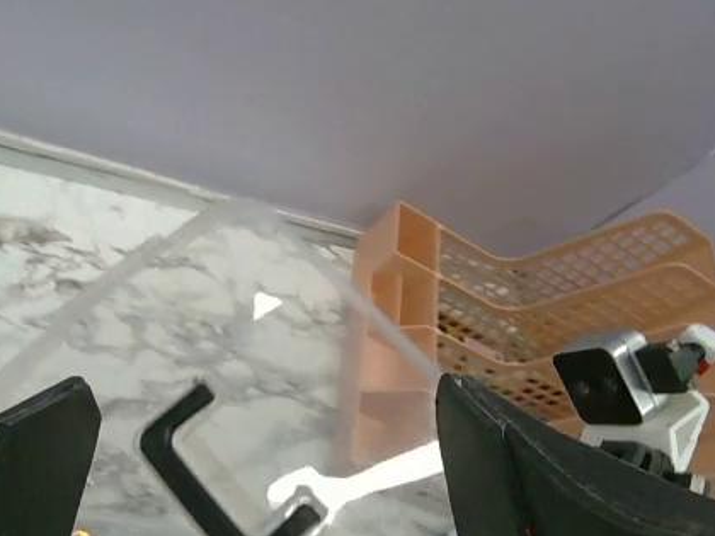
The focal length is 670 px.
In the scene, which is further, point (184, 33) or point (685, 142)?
point (685, 142)

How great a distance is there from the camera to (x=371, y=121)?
72.4cm

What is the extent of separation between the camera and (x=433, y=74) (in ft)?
2.238

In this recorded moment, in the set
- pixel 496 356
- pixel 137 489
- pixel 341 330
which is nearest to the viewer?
pixel 137 489

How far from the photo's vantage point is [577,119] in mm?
783

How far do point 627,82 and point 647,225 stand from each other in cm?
17.5

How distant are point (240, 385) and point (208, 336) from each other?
0.197 feet

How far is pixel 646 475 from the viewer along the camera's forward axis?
92mm

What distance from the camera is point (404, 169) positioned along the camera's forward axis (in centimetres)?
80.3

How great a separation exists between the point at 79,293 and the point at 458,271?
0.477 m

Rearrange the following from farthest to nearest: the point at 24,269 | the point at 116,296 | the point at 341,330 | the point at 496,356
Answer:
the point at 496,356 → the point at 341,330 → the point at 116,296 → the point at 24,269

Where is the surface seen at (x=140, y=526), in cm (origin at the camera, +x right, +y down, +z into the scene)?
(-14.2, 17.0, 41.8)

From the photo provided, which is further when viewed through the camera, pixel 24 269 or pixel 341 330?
pixel 341 330

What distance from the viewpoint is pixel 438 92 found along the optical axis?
0.707 meters

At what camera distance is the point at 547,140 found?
2.649 feet

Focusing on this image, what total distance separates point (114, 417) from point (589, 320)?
0.565 meters

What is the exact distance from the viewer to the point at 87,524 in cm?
40.2

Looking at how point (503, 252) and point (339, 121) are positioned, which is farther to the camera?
point (503, 252)

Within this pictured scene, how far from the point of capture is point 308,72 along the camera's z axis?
0.650 meters

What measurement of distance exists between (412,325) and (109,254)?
33.2 centimetres

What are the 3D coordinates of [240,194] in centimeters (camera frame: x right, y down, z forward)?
(-13.9, -8.6, 79.0)

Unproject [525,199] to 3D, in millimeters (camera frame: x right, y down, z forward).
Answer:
(219, -88, 908)

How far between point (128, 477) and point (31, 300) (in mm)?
180
